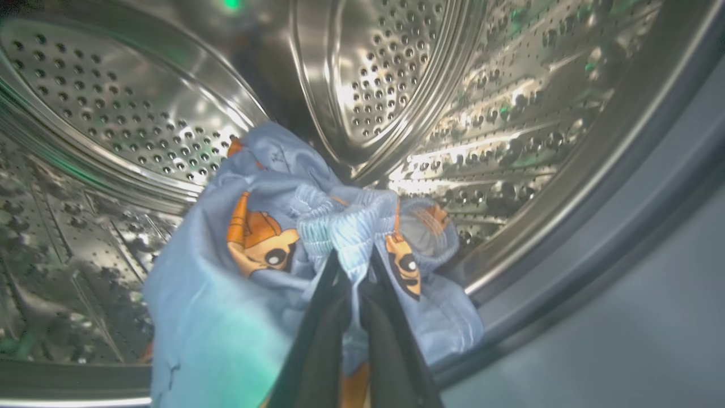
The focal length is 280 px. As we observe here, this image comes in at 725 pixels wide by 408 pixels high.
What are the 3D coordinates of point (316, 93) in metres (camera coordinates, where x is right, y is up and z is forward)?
(-0.058, 0.147, 0.318)

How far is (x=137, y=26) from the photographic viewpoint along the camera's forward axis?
0.25 m

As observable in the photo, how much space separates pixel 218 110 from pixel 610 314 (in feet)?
1.22

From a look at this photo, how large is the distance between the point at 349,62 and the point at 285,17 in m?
0.08

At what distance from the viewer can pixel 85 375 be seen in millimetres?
119

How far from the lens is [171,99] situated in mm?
294

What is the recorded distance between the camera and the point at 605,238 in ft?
0.33

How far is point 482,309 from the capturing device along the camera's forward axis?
5.08 inches

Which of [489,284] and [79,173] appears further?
[79,173]

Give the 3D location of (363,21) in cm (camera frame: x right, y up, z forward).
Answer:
(-0.3, 21.0, 28.6)

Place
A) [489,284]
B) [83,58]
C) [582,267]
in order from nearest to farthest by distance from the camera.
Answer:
[582,267] → [489,284] → [83,58]

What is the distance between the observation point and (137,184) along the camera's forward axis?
303 millimetres

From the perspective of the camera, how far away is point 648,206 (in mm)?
92

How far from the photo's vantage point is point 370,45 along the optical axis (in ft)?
0.99

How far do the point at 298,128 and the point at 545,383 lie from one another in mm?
324

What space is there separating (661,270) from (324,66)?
0.32 meters

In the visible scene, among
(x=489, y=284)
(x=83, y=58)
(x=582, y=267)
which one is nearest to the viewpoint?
(x=582, y=267)

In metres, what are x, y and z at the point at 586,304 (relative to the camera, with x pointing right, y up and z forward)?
(0.082, -0.032, 0.100)

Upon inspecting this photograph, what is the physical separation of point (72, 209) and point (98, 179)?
5.4 centimetres

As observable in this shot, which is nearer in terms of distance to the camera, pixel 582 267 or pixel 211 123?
pixel 582 267

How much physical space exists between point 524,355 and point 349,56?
31.9 centimetres

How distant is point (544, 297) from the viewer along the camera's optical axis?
0.370 feet
